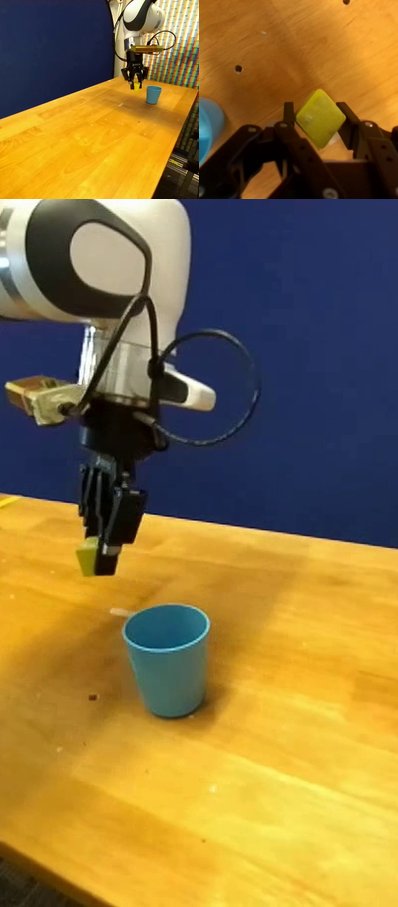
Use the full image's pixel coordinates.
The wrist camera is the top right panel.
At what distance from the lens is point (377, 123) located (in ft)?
0.87

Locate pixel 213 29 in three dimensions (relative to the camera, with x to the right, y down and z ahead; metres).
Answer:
(-0.106, -0.088, 0.245)

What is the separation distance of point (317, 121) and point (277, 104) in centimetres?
11.0

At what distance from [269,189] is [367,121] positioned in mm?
178

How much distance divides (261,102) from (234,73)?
1.98 inches

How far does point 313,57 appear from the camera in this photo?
258mm

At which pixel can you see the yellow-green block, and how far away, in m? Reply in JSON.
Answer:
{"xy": [320, 118], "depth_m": 0.153}

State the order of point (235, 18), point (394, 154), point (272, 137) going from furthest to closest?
point (235, 18), point (272, 137), point (394, 154)

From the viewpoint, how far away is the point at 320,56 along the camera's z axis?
25.8 centimetres

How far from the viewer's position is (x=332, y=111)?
0.15 metres

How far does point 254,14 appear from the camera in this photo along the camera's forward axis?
0.817 feet

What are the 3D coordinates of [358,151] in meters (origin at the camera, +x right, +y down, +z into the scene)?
(0.037, 0.032, 0.129)

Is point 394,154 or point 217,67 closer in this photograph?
point 394,154

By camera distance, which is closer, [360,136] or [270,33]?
[360,136]

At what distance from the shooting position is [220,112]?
0.23 m

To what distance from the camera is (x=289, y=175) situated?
0.09 meters

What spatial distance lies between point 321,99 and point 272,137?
5.2 cm

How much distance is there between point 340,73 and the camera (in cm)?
26.1
